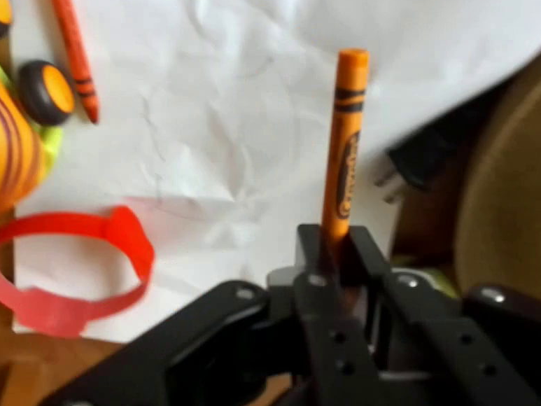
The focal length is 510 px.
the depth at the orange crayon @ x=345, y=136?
about 14.1 centimetres

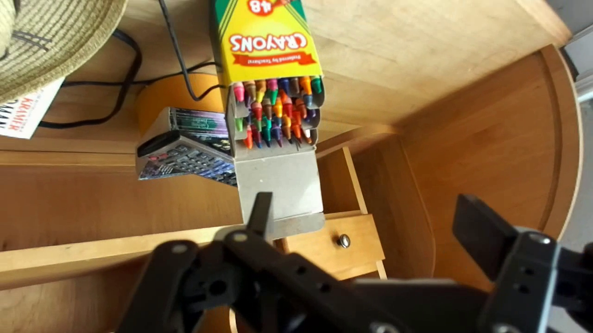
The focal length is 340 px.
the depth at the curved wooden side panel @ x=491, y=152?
about 53.3 centimetres

